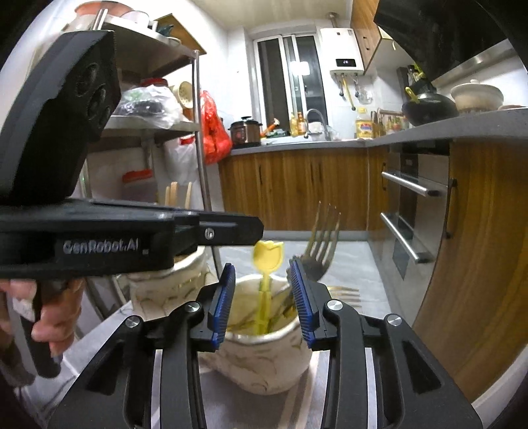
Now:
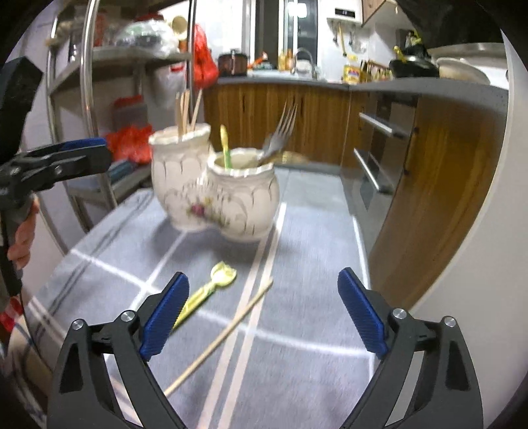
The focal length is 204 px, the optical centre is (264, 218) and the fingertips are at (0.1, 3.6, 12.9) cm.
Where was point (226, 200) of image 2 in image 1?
[236, 366]
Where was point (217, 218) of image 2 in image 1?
[225, 376]
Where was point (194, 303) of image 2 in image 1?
out of view
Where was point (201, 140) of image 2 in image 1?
[189, 268]
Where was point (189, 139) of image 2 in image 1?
[174, 271]
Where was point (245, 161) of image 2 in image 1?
[260, 302]
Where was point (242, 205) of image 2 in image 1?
[260, 374]
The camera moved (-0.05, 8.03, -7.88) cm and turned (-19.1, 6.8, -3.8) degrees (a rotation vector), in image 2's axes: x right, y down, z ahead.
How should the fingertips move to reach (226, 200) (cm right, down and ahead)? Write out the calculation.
In image 1: (236, 366)
Lens distortion: too large to triangulate
Depth ≈ 21.9 cm
Right of the camera = (x - centre x) × depth / focal length = (226 - 264) × 21.9 / 204 = -4.1 cm
Down from the camera = (y - centre y) × depth / focal length = (200 - 218) × 21.9 / 204 = -1.9 cm
Offset = (right, down, depth) - fingertips = (-4.1, -1.9, 21.9) - (0.1, 3.6, 12.9) = (-4.2, -5.5, 9.0) cm
Between the fingers? no
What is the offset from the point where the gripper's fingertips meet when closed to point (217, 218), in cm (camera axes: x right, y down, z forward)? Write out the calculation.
In image 1: (225, 376)
Lens distortion: too large to triangulate
Depth ≈ 24.1 cm
Right of the camera ≈ -5.7 cm
Down from the camera ≈ 0.1 cm
Offset = (right, down, depth) - fingertips = (-5.7, 0.1, 24.1) - (0.1, 3.6, 12.9) = (-5.8, -3.5, 11.2) cm
Between the fingers? no
